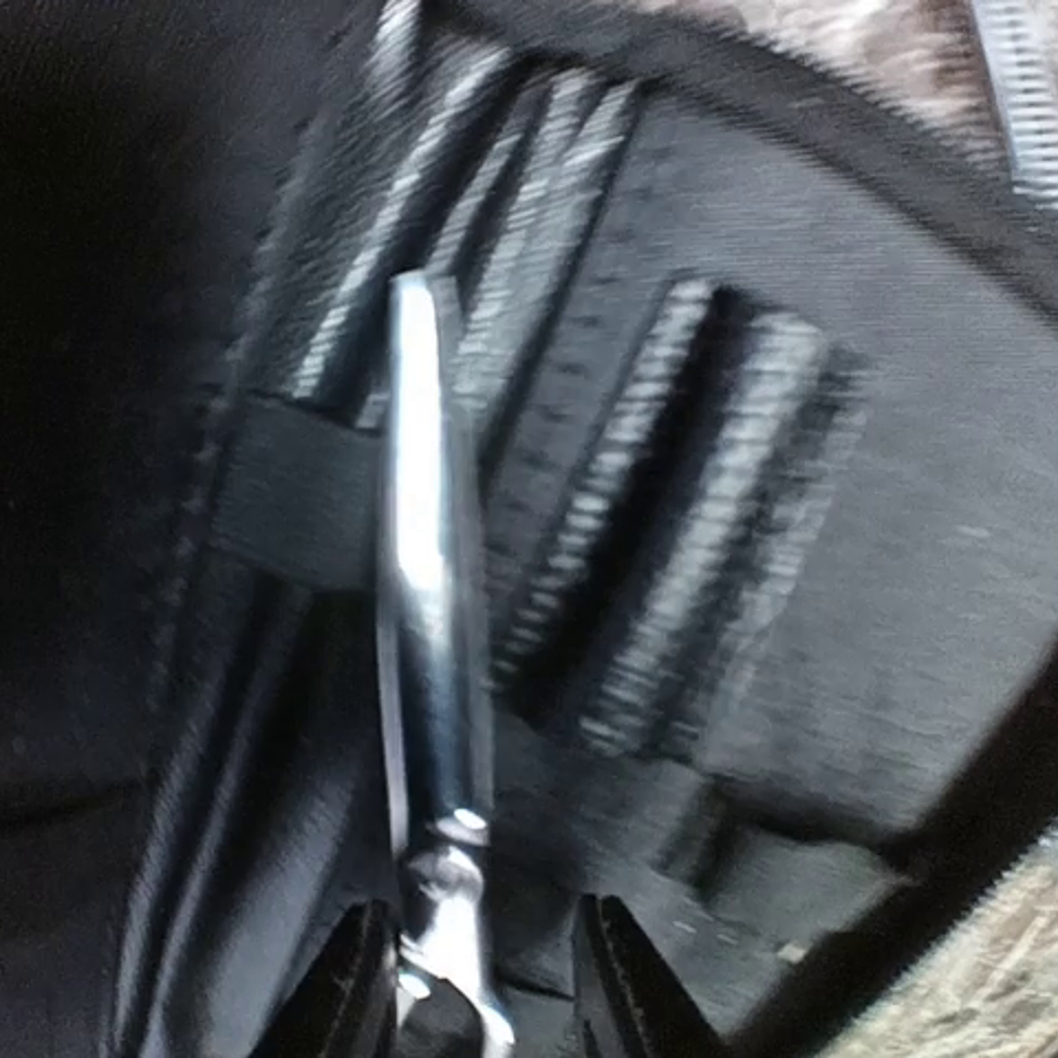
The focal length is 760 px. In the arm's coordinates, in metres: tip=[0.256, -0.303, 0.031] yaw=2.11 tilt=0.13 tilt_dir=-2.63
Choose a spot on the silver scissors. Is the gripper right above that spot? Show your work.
Silver scissors: pixel (435, 710)
Going straight down, the gripper lands at: (486, 932)
Error right in the picture: about -0.005 m
Error up in the picture: about 0.037 m
Picture right, in the arm's axes = (cos(yaw), sin(yaw)) = (cos(2.11), sin(2.11)) = (-0.513, 0.858)
Picture up, in the arm's axes = (-sin(yaw), cos(yaw)) = (-0.858, -0.513)
Move = error right * picture right + error up * picture up = -0.005 * (-0.513, 0.858) + 0.037 * (-0.858, -0.513) = (-0.029, -0.023) m
New position = tip + move = (0.256, -0.303) + (-0.029, -0.023) = (0.227, -0.326) m
Length of the move = sqrt((-0.029)^2 + (-0.023)^2) = 0.037 m
Lined up (within 0.02 m)? 0.037 >= 0.02, so no
